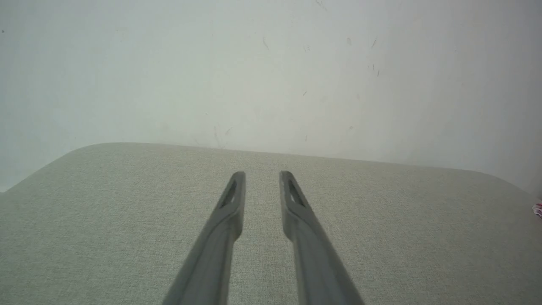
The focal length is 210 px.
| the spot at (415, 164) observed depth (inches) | 26.6 |
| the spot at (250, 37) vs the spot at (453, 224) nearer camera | spot at (453, 224) |
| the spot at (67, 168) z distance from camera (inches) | 14.1 |
